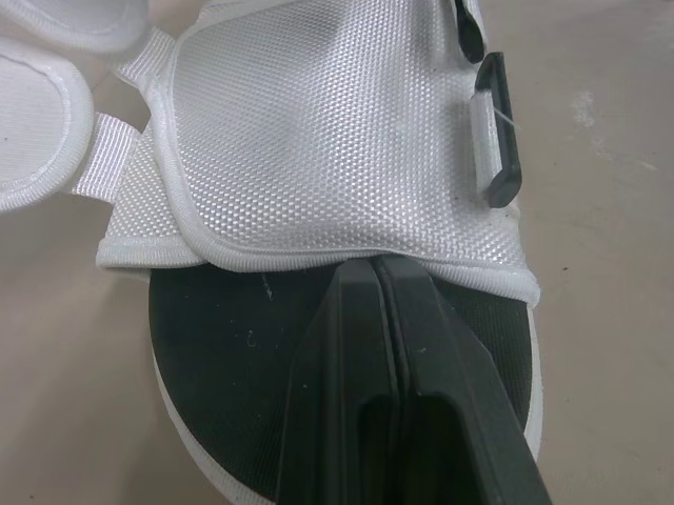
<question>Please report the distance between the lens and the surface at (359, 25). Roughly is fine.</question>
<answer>0.12 m.</answer>
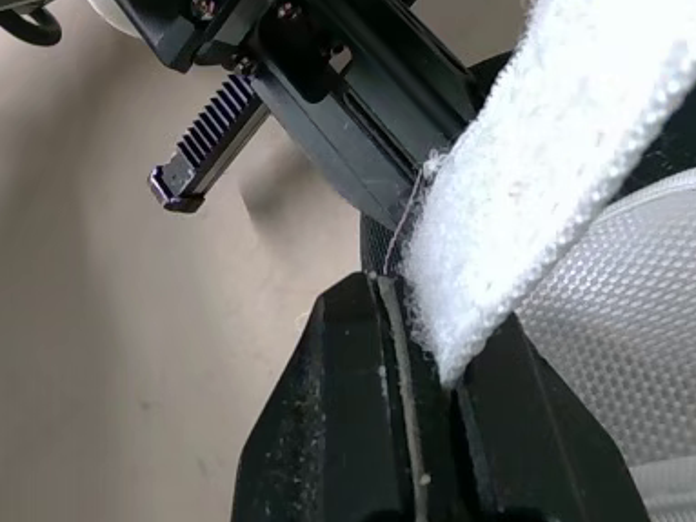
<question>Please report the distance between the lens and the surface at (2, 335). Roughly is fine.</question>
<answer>0.27 m.</answer>
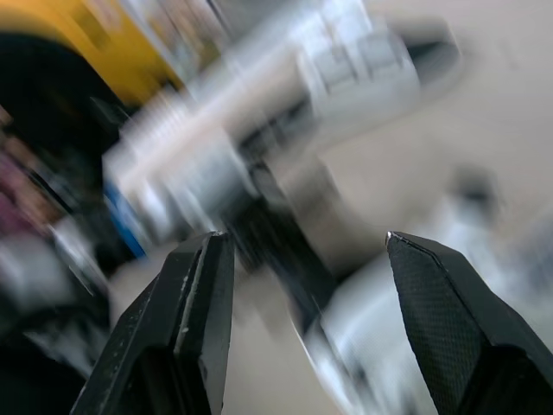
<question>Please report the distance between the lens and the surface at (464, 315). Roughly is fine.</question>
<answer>0.06 m.</answer>
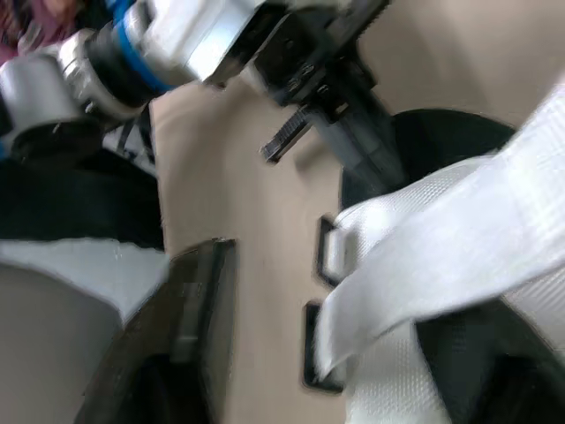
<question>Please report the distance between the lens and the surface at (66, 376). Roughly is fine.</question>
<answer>0.27 m.</answer>
